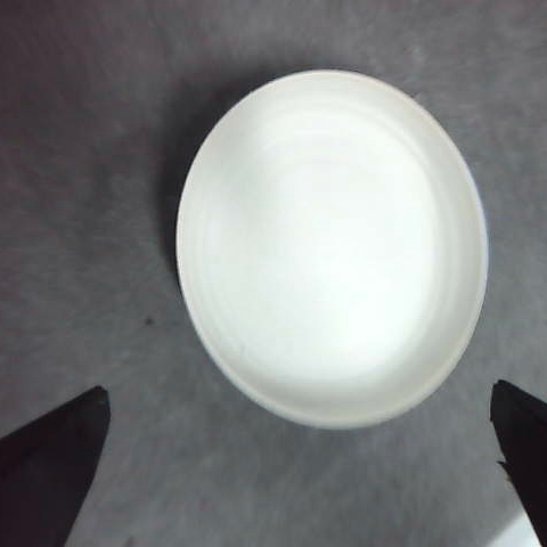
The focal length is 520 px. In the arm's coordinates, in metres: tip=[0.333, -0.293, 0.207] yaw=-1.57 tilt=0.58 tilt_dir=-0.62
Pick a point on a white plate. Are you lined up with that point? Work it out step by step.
White plate: at (332, 245)
Where the gripper would land: (189, 359)
Offset right in the image ≈ 0.085 m
Offset up in the image ≈ 0.068 m
Image right, in the arm's axes = (cos(yaw), sin(yaw)) = (cos(-1.57), sin(-1.57)) = (0.001, -1.000)
Image up, in the arm's axes = (-sin(yaw), cos(yaw)) = (1.000, 0.001)
Move = offset right × image right + offset up × image up = 0.085 × (0.001, -1.000) + 0.068 × (1.000, 0.001) = (0.068, -0.085) m
Target = tip + move = (0.333, -0.293) + (0.068, -0.085) = (0.401, -0.378) m
Distance to move = √(0.068² + (-0.085)²) = 0.109 m
Lined up (within 0.02 m)? 0.109 ≥ 0.02, so no
